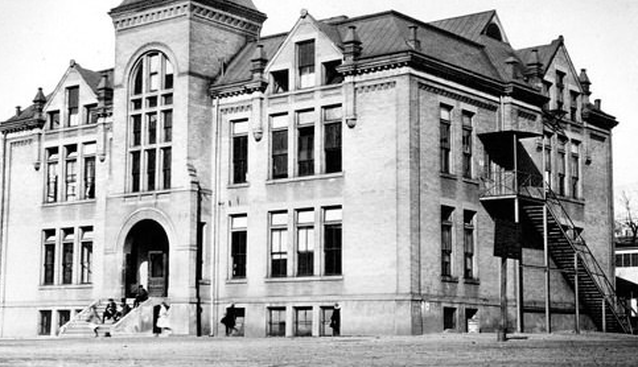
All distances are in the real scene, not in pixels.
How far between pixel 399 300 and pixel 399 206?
11.7ft

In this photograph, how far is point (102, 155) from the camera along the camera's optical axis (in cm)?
4864

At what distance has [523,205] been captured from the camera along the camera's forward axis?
42.6 metres

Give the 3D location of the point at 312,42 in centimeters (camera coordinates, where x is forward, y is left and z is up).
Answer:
(4277, 28, 593)

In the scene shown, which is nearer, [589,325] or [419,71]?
[419,71]

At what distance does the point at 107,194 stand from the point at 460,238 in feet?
54.9

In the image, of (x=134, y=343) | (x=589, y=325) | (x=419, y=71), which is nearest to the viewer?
(x=134, y=343)

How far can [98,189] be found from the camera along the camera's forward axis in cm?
4910

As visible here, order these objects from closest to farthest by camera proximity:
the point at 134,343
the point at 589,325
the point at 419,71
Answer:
the point at 134,343
the point at 419,71
the point at 589,325

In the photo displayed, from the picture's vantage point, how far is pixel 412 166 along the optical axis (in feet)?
129

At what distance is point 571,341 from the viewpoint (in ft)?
91.9

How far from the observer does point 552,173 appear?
156 ft

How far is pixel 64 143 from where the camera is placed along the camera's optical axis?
51072mm

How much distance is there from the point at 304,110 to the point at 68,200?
15052mm

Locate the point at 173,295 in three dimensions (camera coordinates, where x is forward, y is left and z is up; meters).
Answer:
(43.28, 6.23, -4.79)

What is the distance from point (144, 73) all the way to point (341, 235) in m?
12.8

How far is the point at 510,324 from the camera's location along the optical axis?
43.8 m

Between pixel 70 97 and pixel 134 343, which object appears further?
pixel 70 97

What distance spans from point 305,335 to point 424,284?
544cm

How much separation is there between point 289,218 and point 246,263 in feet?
10.1

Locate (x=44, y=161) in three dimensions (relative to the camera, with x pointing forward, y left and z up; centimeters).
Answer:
(5196, 1421, 113)

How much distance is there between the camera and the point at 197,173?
44505mm

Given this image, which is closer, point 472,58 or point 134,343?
point 134,343
